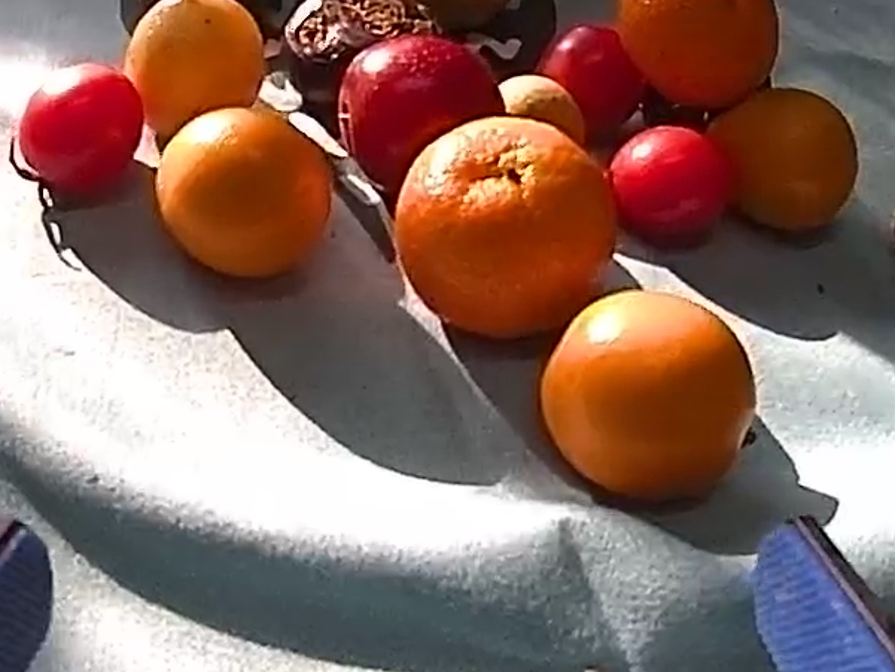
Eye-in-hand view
[request] I need the width of the small orange fruit @ (239, 186). (in centimeters) Tell me briefly.
[reply] I'd say 3.7 centimetres.
[request] Could you estimate how far the small orange fruit @ (239, 186) is from the camera? (in centimeters) Tell me briefly.
[reply] The depth is 18.4 centimetres.
